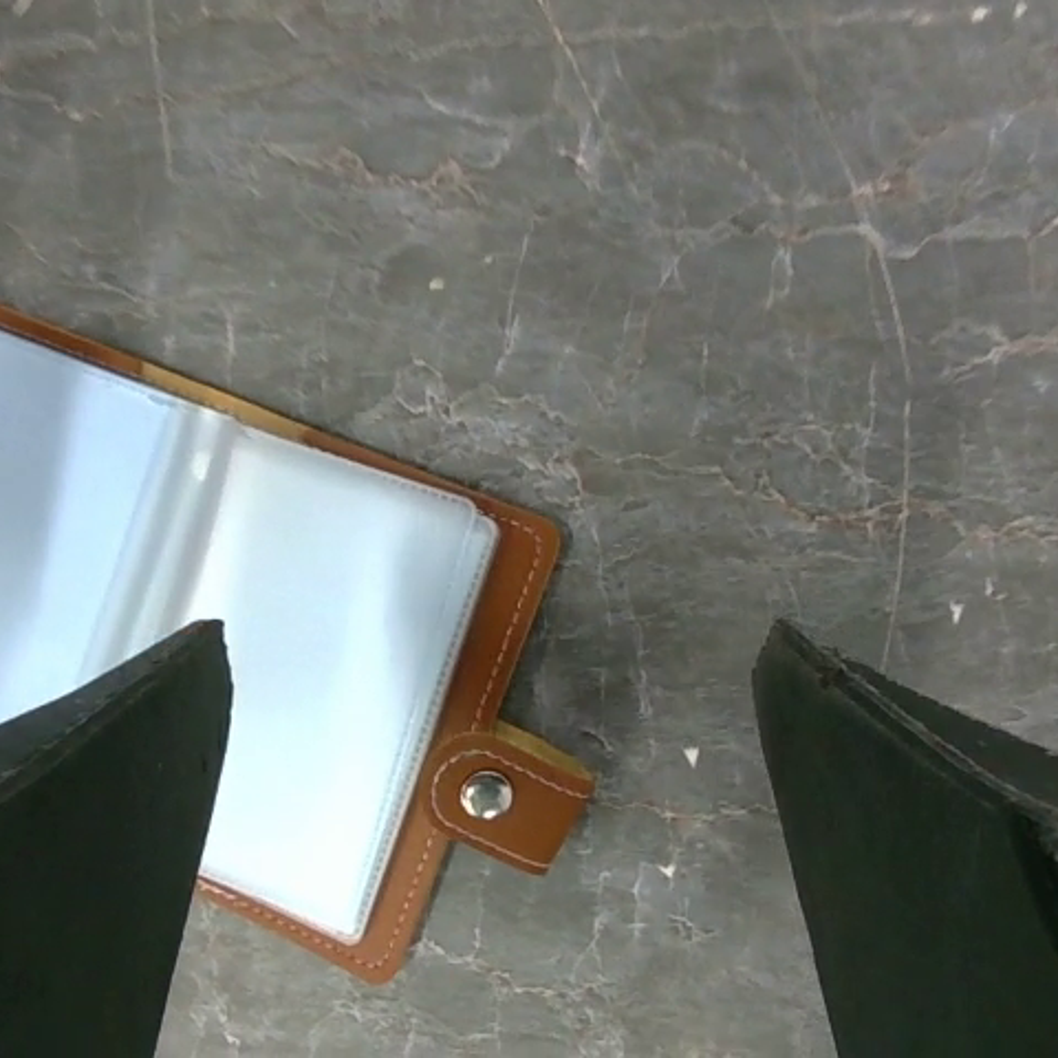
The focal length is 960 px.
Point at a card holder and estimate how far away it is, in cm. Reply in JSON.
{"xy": [100, 505], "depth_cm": 20.6}
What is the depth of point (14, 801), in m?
0.083
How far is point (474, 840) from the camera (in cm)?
17.8
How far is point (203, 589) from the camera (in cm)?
20.1
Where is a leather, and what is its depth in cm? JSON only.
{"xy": [523, 836], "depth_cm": 17.9}
